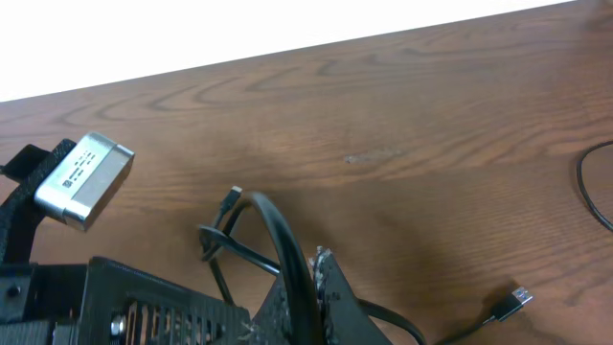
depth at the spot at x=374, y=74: 55.8 centimetres.
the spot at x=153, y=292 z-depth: 12.7 centimetres.
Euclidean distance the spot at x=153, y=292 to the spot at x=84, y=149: 8.0 centimetres.
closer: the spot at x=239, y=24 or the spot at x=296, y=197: The spot at x=296, y=197.
